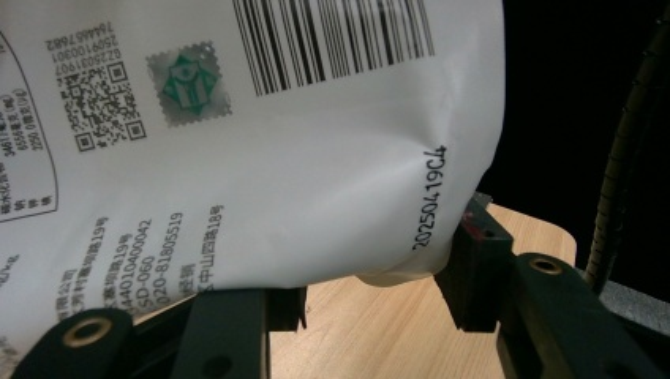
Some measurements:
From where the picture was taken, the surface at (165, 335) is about 6 cm away.
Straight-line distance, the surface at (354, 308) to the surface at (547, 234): 20 cm.
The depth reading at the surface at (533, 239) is 30 cm.
